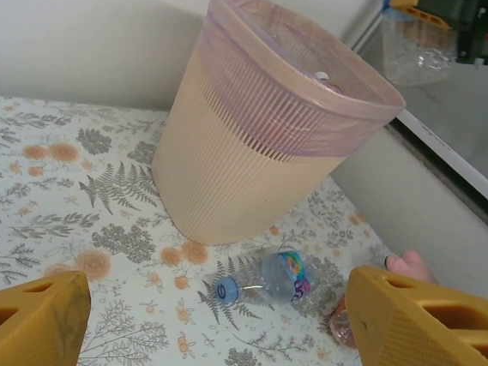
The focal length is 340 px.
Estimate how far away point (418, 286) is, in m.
0.077
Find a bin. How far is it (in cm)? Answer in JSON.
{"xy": [249, 160], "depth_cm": 39.6}
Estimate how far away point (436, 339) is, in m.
0.058
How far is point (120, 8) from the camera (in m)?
0.577
